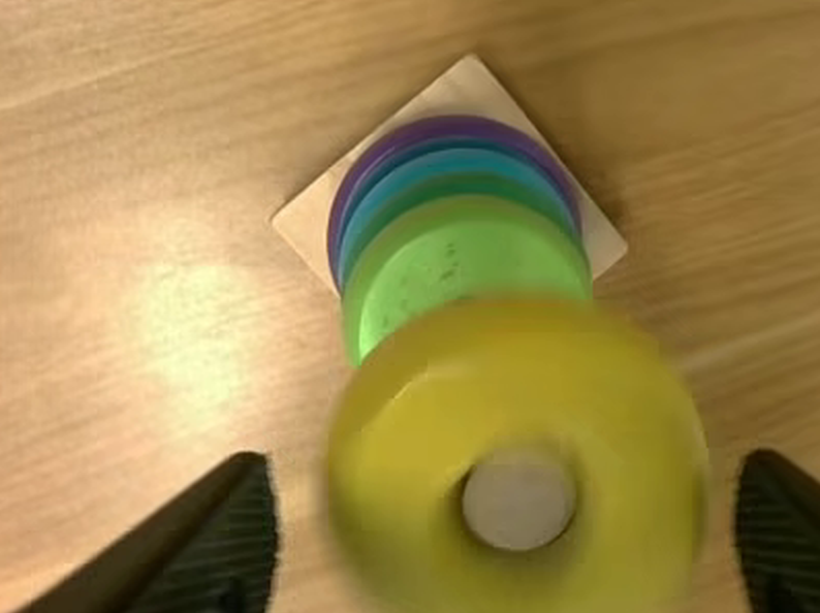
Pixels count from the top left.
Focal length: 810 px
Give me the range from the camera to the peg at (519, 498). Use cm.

10.0 cm

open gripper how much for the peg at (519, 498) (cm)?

1.4 cm

